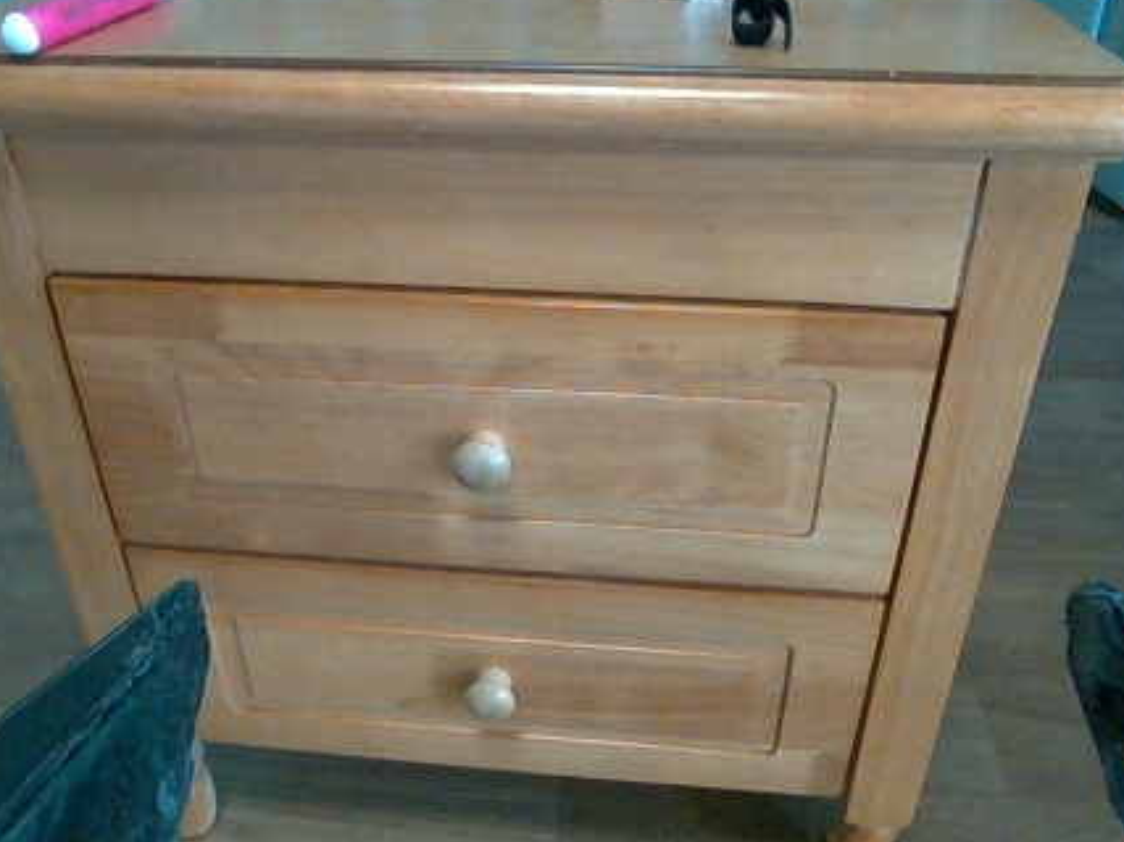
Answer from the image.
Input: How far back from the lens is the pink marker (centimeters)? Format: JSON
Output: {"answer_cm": 41.6}
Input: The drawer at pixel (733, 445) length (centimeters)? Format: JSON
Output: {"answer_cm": 37.0}
